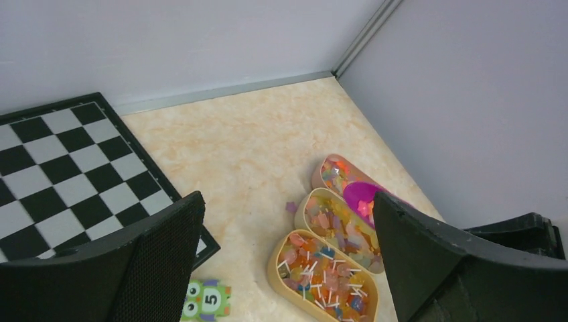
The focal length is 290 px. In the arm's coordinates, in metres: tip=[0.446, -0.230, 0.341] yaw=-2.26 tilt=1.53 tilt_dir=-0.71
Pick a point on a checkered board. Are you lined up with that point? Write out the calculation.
Checkered board: at (86, 184)
Spot straight below the gripper: (183, 311)
Offset right in the image ≈ -0.163 m
Offset up in the image ≈ 0.134 m
Image right, in the arm's axes = (cos(yaw), sin(yaw)) = (cos(-2.26), sin(-2.26)) = (-0.636, -0.772)
Image up, in the arm's axes = (-sin(yaw), cos(yaw)) = (0.772, -0.636)
Move = offset right × image right + offset up × image up = -0.163 × (-0.636, -0.772) + 0.134 × (0.772, -0.636) = (0.207, 0.041) m
New position = tip + move = (0.446, -0.230) + (0.207, 0.041) = (0.653, -0.189) m
Length of the move = √(0.207² + 0.041²) = 0.211 m
Lined up (within 0.02 m)? 0.211 ≥ 0.02, so no
